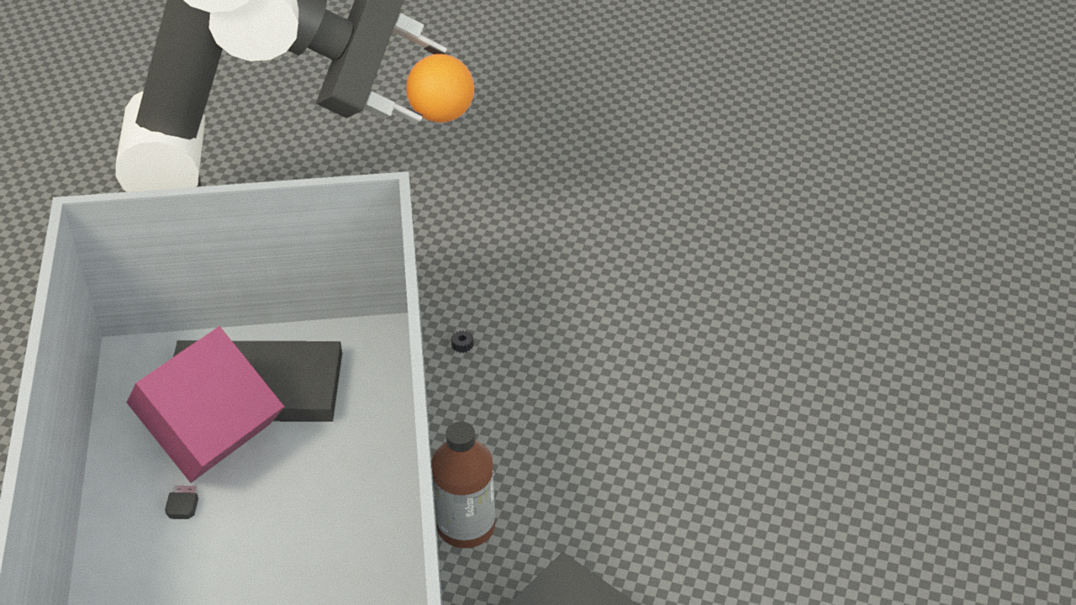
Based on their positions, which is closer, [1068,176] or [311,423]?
[311,423]

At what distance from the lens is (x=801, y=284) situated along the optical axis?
194.0 cm

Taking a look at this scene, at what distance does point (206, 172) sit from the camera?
82.67 inches

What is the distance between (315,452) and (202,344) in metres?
0.18

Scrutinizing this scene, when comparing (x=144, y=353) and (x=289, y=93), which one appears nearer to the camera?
(x=144, y=353)

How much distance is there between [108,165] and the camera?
2.11 meters

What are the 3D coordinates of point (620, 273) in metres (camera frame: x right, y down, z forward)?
(0.105, -0.037, 1.956)

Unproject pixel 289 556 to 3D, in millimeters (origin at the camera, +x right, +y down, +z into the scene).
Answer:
(-266, 272, 1646)

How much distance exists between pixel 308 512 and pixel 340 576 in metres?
0.10

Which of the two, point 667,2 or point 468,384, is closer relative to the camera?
point 468,384

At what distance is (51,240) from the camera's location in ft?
5.51

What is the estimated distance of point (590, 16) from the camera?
2.36 m

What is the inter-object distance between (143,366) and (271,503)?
27.2 centimetres

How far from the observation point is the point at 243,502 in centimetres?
169.7

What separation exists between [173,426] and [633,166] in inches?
29.92

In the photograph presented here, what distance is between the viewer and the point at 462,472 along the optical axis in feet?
5.17

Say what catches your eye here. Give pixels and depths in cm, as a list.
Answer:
- gear (462, 341): 185.5 cm
- bottle (463, 488): 158.3 cm

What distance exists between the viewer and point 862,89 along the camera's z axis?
2225mm
